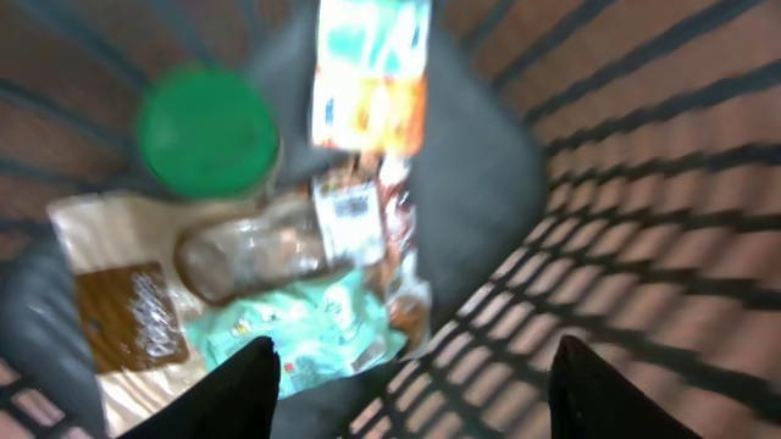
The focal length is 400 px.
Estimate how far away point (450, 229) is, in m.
0.302
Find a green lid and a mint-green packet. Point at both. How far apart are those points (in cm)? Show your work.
Green lid: at (209, 128), depth ≈ 19.4 cm
Mint-green packet: at (316, 335), depth ≈ 24.3 cm
Difference in the image plane ≈ 12.4 cm
Depth difference = 24.3 − 19.4 = 4.9 cm
Distance = √(difference in the image plane² + depth difference²) = √(12.4² + 4.9²) = 13.3 cm
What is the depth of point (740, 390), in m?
0.125
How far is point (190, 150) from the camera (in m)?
0.193
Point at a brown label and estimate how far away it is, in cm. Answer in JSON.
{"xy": [122, 310], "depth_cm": 24.8}
